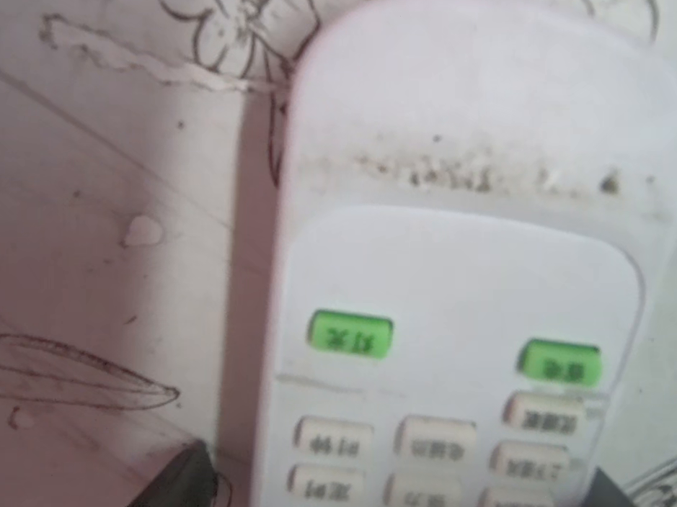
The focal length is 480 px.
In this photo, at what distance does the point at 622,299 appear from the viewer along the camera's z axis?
0.066 meters

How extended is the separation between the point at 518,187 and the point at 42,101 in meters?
0.072

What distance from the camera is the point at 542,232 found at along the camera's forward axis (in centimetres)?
6.3

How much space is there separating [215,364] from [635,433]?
84mm

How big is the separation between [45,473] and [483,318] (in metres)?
0.091

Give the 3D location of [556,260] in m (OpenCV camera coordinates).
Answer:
(0.030, 0.001, 0.064)

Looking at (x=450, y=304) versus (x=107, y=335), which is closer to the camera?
(x=450, y=304)

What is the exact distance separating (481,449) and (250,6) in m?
0.072

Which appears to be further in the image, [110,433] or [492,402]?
[110,433]

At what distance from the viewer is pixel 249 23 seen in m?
0.072

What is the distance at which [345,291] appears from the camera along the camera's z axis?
6.7cm

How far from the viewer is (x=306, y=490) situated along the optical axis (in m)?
0.080

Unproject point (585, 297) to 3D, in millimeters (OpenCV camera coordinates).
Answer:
(35, 6, 66)

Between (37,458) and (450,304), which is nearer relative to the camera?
(450,304)

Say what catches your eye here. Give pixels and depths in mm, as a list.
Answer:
- white remote control [458,306]: 67 mm

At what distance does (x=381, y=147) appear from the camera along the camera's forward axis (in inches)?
2.36

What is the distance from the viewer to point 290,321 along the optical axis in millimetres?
70

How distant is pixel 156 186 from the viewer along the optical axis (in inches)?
3.24
